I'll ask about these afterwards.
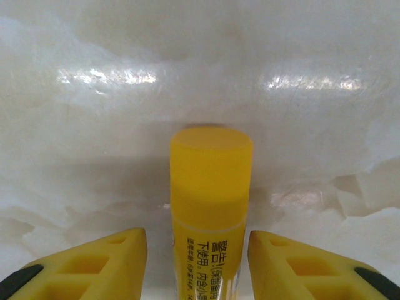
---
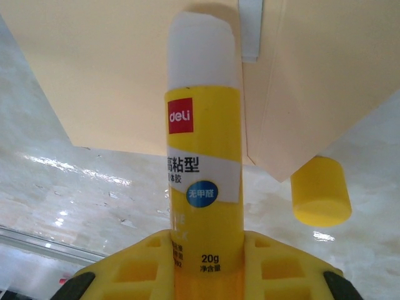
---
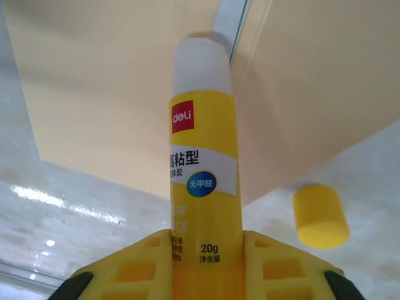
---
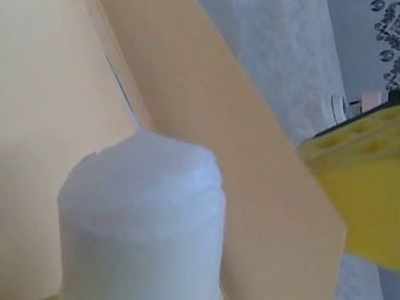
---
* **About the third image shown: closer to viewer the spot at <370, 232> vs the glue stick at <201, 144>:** The glue stick at <201, 144>.
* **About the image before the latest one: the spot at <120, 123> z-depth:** 13.3 centimetres.
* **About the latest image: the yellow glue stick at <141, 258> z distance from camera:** 5.7 centimetres.
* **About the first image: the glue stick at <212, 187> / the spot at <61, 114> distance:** 5.7 centimetres.
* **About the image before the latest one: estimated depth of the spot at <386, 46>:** 9.0 centimetres.
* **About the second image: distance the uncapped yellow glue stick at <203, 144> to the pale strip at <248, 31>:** 4.6 centimetres.
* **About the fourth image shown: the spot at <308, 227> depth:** 13.5 centimetres.
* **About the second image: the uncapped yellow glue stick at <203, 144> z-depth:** 6.8 centimetres.
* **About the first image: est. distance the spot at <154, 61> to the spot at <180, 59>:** 0.8 centimetres.
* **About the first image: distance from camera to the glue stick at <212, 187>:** 6.8 centimetres.
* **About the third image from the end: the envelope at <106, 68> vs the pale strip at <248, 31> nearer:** The pale strip.
